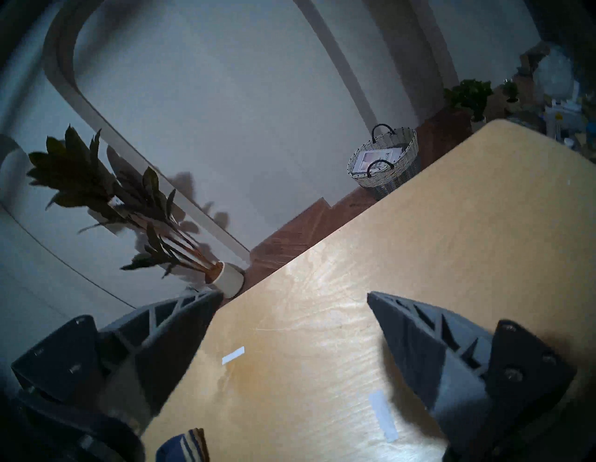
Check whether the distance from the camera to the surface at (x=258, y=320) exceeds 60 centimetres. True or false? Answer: False.
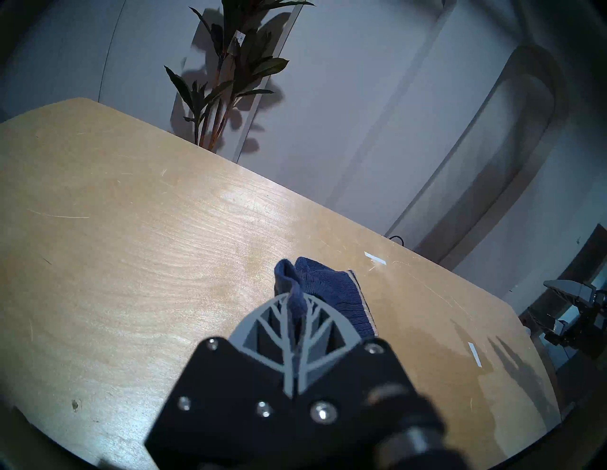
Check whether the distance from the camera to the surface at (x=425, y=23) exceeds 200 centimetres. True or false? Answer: False.
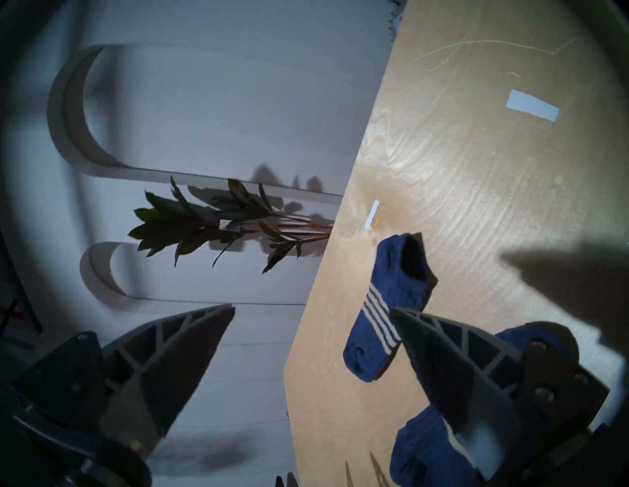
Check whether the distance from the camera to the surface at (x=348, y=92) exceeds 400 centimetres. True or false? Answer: False.
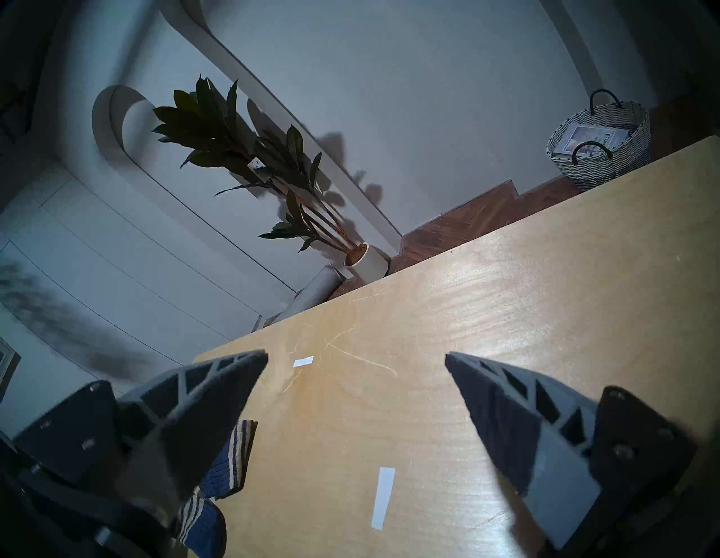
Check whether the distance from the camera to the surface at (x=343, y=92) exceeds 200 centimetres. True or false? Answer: False.
